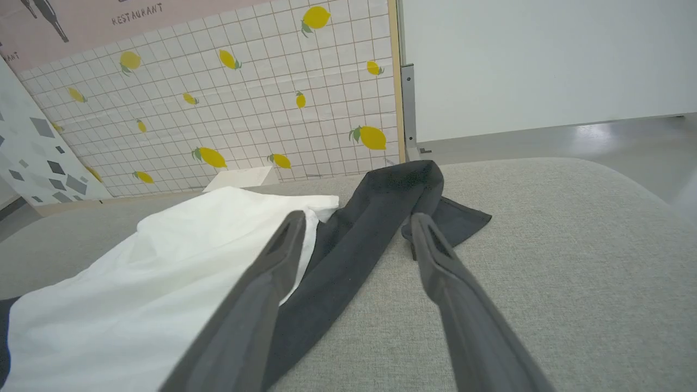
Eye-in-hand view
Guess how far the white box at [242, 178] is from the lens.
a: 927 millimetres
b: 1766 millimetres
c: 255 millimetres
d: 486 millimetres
a
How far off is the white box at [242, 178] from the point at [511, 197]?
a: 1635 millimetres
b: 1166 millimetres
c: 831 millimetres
c
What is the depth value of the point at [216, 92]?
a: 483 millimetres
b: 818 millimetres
b
